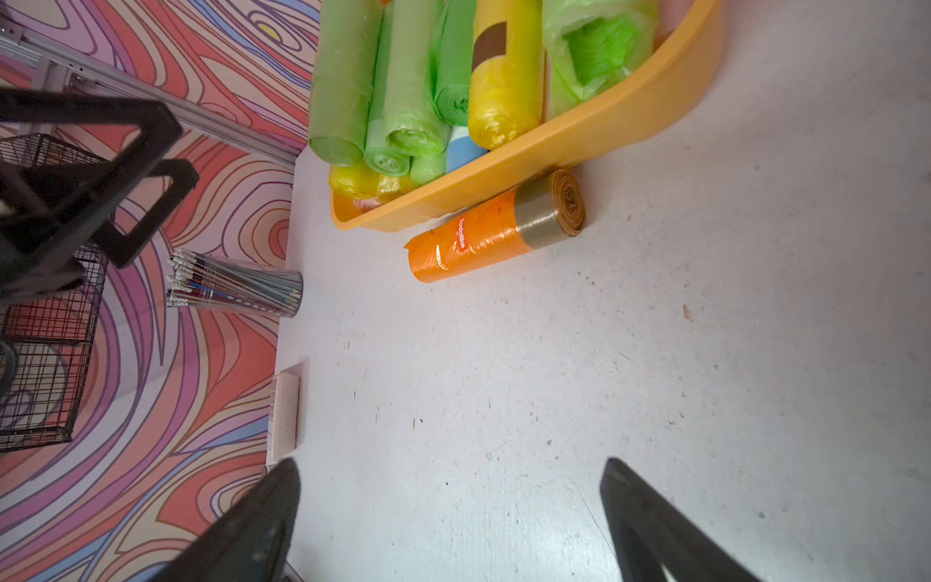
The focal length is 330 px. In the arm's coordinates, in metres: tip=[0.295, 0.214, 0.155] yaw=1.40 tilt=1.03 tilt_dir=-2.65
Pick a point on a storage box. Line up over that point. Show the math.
Storage box: at (648, 102)
Going straight down, the gripper lands at: (627, 436)
Error right in the image ≈ 0.049 m
Error up in the image ≈ 0.149 m
Image right, in the arm's axes = (cos(yaw), sin(yaw)) = (cos(1.40), sin(1.40)) = (0.170, 0.985)
Image up, in the arm's axes = (-sin(yaw), cos(yaw)) = (-0.985, 0.170)
Move = error right × image right + error up × image up = 0.049 × (0.170, 0.985) + 0.149 × (-0.985, 0.170) = (-0.138, 0.074) m
Target = tip + move = (0.295, 0.214) + (-0.138, 0.074) = (0.157, 0.288) m
Length of the move = √((-0.138)² + 0.074²) = 0.157 m
Lined up before moving (within 0.02 m)? 0.157 ≥ 0.02, so no
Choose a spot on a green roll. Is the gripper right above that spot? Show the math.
Green roll: at (350, 19)
Going straight down, the gripper lands at: (627, 436)
Error right in the image ≈ -0.145 m
Error up in the image ≈ 0.321 m
Image right, in the arm's axes = (cos(yaw), sin(yaw)) = (cos(1.40), sin(1.40)) = (0.170, 0.985)
Image up, in the arm's axes = (-sin(yaw), cos(yaw)) = (-0.985, 0.170)
Move = error right × image right + error up × image up = -0.145 × (0.170, 0.985) + 0.321 × (-0.985, 0.170) = (-0.341, -0.088) m
Target = tip + move = (0.295, 0.214) + (-0.341, -0.088) = (-0.046, 0.126) m
Length of the move = √((-0.341)² + (-0.088)²) = 0.352 m
Lined up (within 0.02 m)? 0.352 ≥ 0.02, so no
